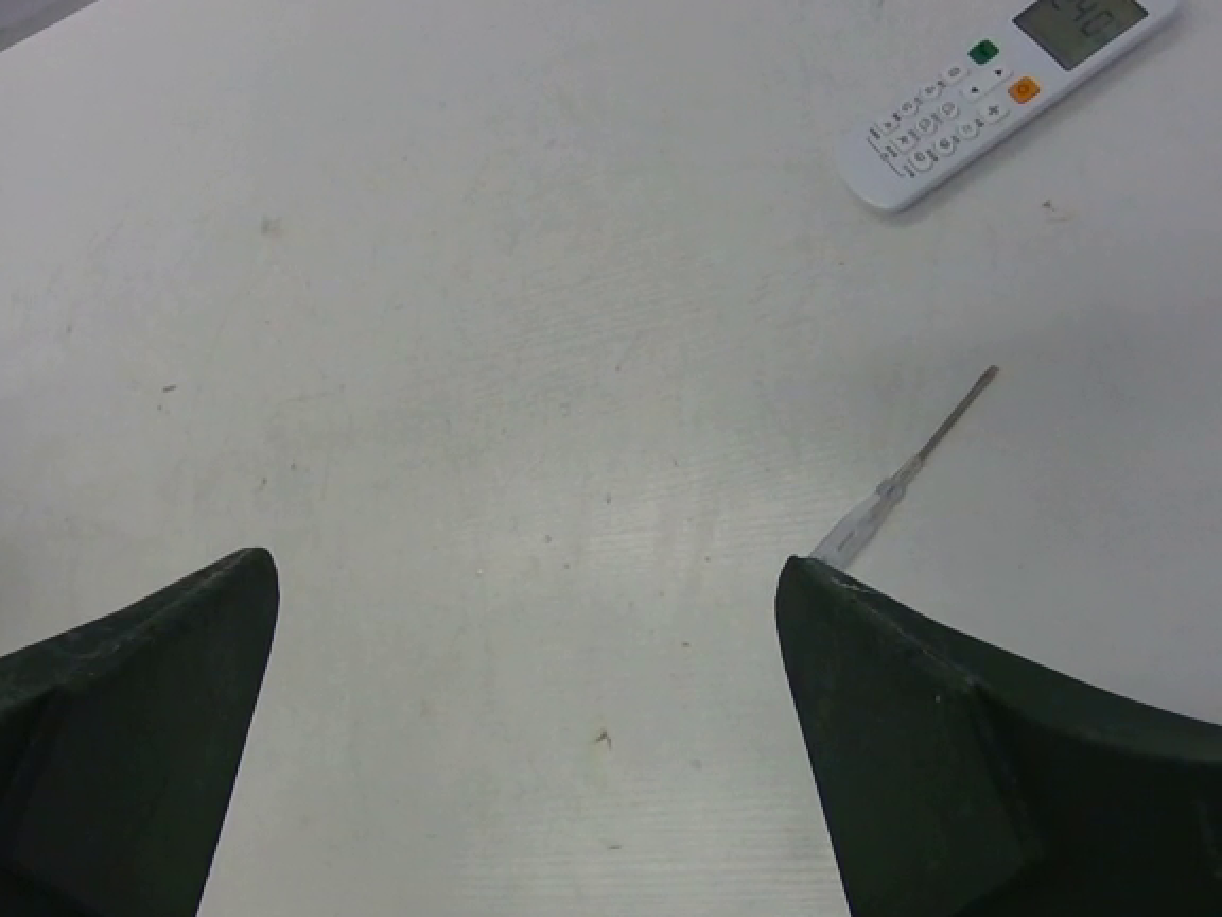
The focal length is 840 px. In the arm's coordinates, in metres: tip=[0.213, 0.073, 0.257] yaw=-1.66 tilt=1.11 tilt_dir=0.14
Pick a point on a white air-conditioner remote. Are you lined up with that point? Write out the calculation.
White air-conditioner remote: pixel (1017, 68)
Spot straight below the gripper: (768, 602)
Offset right in the picture ≈ 0.121 m
Offset up in the picture ≈ 0.227 m
Picture right, in the arm's axes = (cos(yaw), sin(yaw)) = (cos(-1.66), sin(-1.66)) = (-0.089, -0.996)
Picture up, in the arm's axes = (-sin(yaw), cos(yaw)) = (0.996, -0.089)
Move = offset right × picture right + offset up × picture up = 0.121 × (-0.089, -0.996) + 0.227 × (0.996, -0.089) = (0.215, -0.141) m
New position = tip + move = (0.213, 0.073) + (0.215, -0.141) = (0.428, -0.068) m
Length of the move = √(0.215² + (-0.141)²) = 0.257 m
Lined up (within 0.02 m)? 0.257 ≥ 0.02, so no
